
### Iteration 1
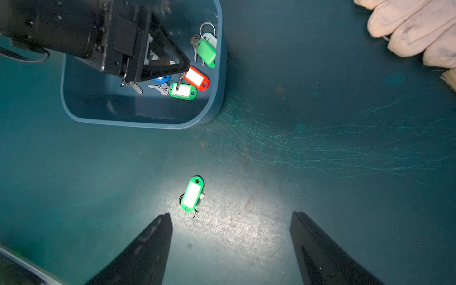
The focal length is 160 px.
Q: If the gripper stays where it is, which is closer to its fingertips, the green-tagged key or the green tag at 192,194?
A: green tag
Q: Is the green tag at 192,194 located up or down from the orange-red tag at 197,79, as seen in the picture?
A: down
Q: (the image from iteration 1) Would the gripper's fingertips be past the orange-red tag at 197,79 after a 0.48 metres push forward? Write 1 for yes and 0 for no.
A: 1

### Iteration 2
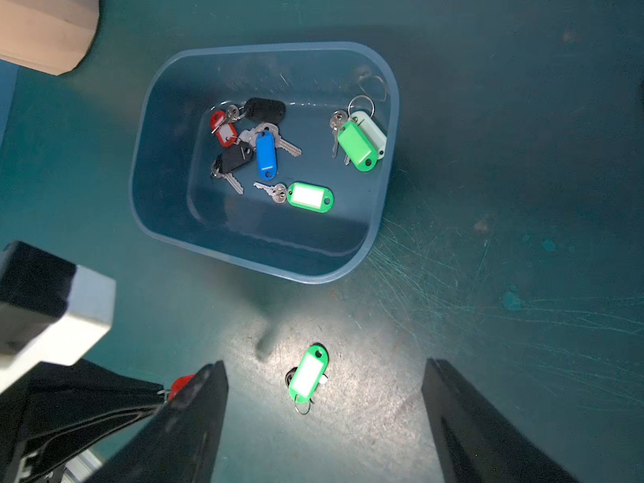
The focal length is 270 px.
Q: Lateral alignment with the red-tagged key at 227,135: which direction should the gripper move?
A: left
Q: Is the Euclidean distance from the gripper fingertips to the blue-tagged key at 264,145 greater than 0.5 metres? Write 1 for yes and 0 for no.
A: 0
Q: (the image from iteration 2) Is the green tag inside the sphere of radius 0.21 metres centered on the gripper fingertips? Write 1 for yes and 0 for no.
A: 1
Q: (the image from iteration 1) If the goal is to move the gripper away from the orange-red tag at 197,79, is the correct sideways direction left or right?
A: right
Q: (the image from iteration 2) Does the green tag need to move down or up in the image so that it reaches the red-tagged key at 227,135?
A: up
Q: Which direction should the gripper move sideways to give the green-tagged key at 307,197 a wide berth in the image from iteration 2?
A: right
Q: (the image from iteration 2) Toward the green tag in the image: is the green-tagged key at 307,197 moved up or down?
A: down
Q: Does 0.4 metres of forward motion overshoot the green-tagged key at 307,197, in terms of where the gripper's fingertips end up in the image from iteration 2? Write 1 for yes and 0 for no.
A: 1
